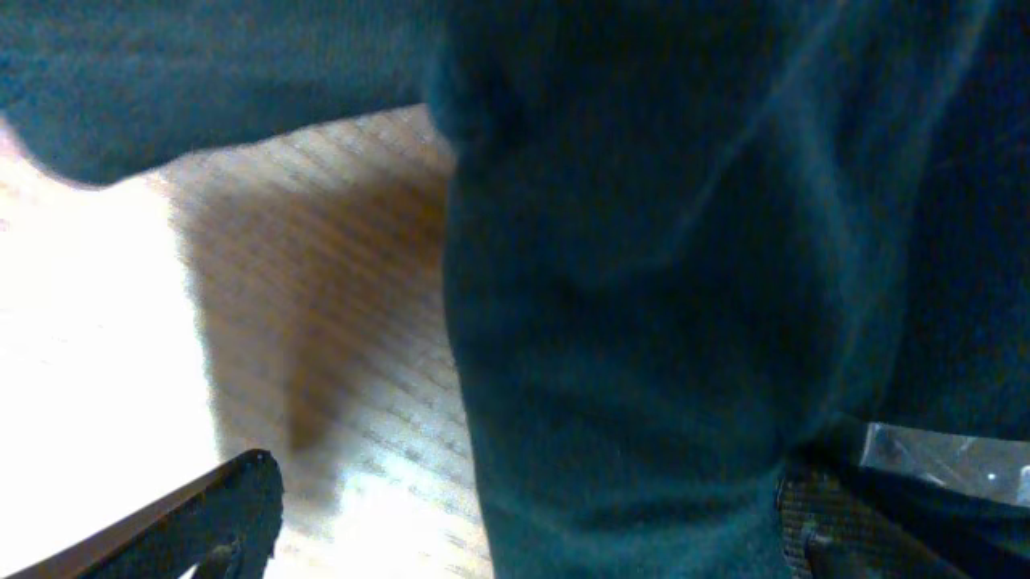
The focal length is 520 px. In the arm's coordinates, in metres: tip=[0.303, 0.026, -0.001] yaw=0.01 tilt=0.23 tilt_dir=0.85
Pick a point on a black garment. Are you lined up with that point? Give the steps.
Black garment: pixel (737, 258)
Going straight down, the gripper lands at: (510, 461)
Offset right in the picture ~ 0.039 m
Offset up in the picture ~ 0.040 m
Picture right, in the arm's axes = (cos(yaw), sin(yaw)) = (cos(0.01), sin(0.01)) = (1.000, 0.010)
Picture up, in the arm's axes = (-sin(yaw), cos(yaw)) = (-0.010, 1.000)
Move = offset right * picture right + offset up * picture up = 0.039 * (1.000, 0.010) + 0.040 * (-0.010, 1.000) = (0.039, 0.040) m
Target = tip + move = (0.303, 0.026) + (0.039, 0.040) = (0.342, 0.066) m
Distance to move = sqrt(0.039**2 + 0.040**2) = 0.056 m
Lined up (within 0.02 m)? 0.056 >= 0.02, so no
